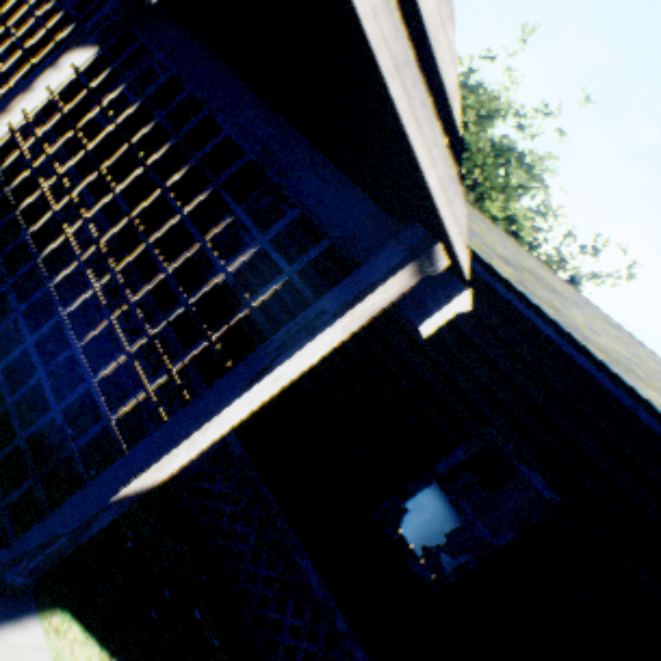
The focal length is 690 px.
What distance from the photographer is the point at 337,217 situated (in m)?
5.27

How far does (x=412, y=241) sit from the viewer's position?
444cm

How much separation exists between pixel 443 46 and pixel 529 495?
1557cm

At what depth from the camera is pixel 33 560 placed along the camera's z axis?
14.4 feet

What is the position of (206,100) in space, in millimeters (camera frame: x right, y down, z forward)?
(-1188, -2176, 6406)

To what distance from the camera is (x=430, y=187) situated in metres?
3.75

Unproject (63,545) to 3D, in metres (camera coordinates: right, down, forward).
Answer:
(-1.81, 1.45, 4.46)

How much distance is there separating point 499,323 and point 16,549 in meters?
5.84

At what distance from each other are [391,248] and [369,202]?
2.76 ft

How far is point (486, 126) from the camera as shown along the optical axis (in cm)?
5736

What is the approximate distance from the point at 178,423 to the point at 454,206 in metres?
2.15

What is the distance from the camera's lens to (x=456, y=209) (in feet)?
13.2

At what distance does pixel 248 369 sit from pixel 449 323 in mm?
4573

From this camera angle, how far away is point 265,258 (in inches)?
394

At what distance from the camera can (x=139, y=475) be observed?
4.40 metres

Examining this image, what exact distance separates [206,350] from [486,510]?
402 inches

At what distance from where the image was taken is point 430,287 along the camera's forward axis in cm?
476

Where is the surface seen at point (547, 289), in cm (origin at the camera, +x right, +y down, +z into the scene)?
(262, -54, 952)
